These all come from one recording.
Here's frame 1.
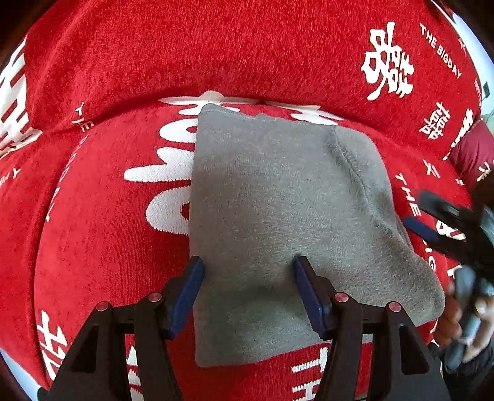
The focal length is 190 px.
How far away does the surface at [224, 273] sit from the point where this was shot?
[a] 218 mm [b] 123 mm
[b]
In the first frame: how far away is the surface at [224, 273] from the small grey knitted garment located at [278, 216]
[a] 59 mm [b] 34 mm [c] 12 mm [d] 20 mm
[a]
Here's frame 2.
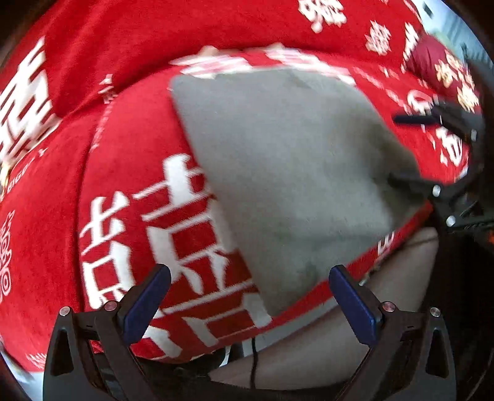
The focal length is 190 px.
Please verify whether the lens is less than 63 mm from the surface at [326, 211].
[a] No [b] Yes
[a]
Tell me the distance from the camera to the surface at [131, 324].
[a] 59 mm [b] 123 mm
[a]
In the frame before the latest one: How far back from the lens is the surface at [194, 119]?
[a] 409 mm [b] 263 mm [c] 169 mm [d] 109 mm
[b]
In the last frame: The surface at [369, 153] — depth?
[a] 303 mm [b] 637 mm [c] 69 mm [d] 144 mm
[d]
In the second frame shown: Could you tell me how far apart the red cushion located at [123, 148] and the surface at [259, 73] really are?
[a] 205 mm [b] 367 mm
[a]
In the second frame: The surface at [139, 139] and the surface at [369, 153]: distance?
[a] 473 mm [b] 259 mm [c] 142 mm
[b]
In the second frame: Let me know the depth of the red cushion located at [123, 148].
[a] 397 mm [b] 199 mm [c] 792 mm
[b]
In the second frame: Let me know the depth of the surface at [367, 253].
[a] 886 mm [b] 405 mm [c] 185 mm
[c]
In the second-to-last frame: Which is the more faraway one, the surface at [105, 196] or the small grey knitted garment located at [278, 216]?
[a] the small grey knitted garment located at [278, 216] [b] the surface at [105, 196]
[b]
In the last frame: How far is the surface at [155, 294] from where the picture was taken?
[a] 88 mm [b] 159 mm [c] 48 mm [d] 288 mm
[a]
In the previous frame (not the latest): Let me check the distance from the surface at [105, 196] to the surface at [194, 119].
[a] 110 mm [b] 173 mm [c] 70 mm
[b]
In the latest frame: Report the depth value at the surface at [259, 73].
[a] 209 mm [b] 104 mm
[a]
